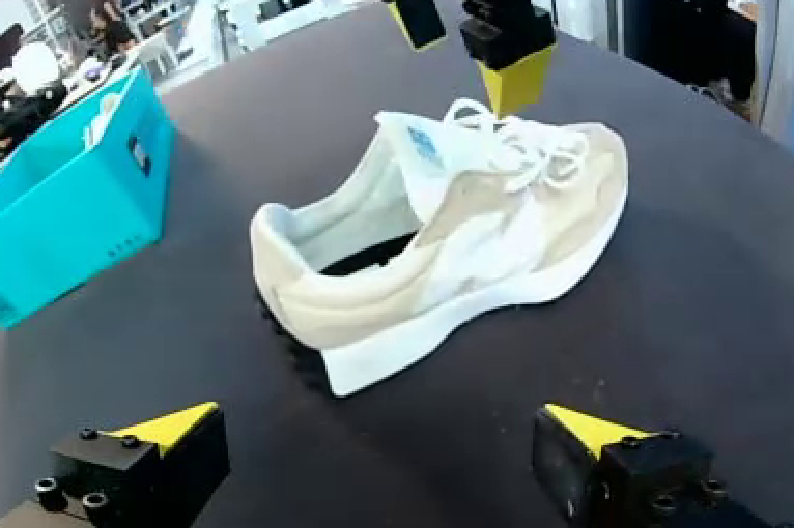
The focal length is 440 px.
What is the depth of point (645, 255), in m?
0.283
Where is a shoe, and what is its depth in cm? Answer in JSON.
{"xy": [448, 226], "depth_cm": 22.5}
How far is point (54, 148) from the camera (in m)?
0.643
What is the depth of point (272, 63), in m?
0.824
